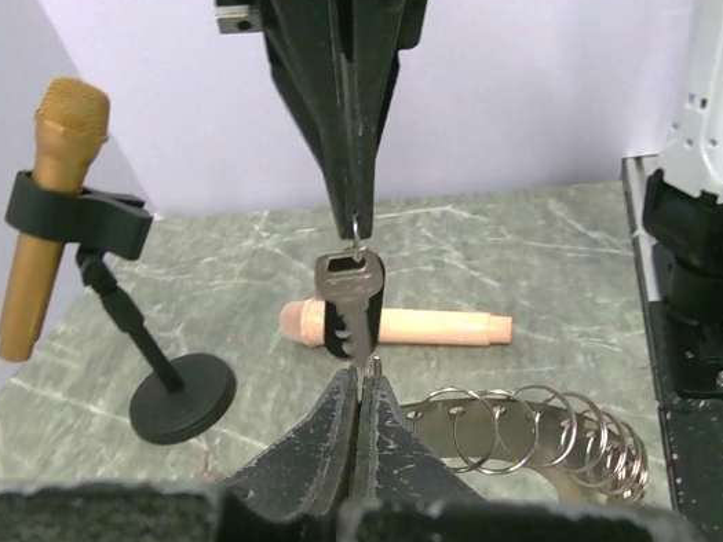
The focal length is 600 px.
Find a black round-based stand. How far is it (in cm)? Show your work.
Pixel: (174, 416)
Edge pixels: (135, 430), (230, 367)
Size in the image = √((230 - 135)² + (430 - 367)²) = 114 px
Physical size ≈ 10.9 cm
Depth = focal length · physical size / size in the image = 600 · 10.9 / 114 = 57.4 cm
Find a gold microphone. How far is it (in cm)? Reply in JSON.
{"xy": [72, 112], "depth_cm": 41.9}
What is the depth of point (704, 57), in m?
0.38
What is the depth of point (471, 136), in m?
0.77
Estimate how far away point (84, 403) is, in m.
0.64
